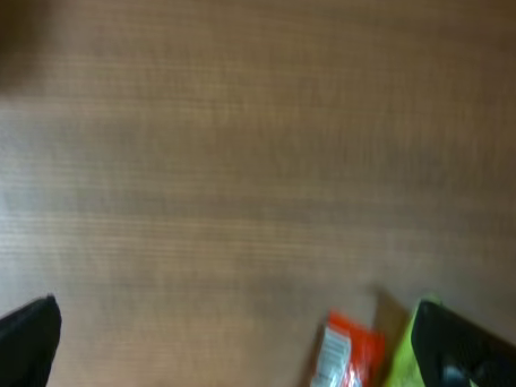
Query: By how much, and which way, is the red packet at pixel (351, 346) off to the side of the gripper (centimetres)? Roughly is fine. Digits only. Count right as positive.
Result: 6
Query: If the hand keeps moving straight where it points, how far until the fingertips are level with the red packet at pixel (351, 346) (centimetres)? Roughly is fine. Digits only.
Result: 7
